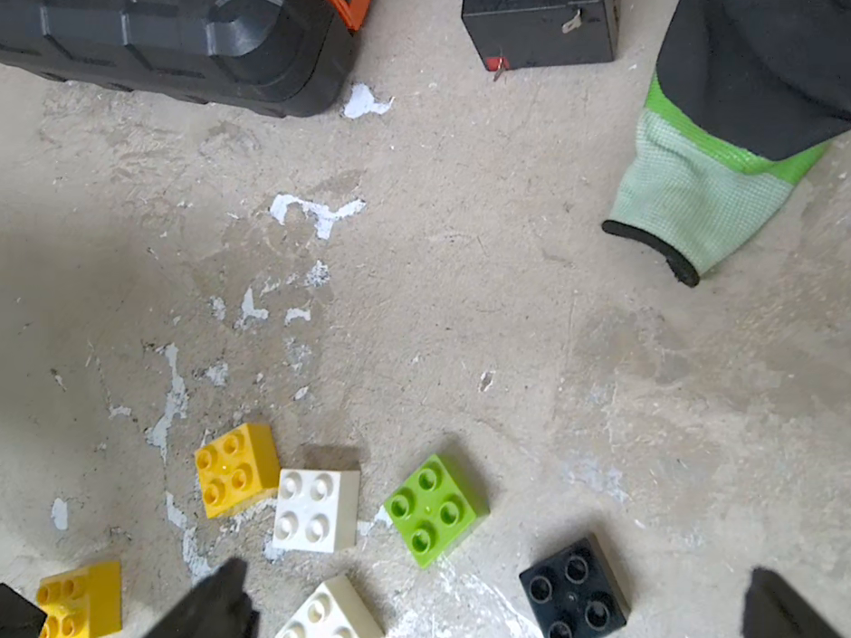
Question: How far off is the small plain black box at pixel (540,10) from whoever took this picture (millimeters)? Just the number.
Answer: 281

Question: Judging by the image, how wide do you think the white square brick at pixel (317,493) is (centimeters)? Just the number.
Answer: 3.6

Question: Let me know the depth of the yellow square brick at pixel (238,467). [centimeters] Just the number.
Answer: 29.3

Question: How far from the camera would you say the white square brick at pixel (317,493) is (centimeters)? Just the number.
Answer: 27.6

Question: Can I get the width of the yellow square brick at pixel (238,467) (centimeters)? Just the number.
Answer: 3.8

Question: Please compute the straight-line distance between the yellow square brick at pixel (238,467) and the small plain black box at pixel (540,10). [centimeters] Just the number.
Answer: 24.6

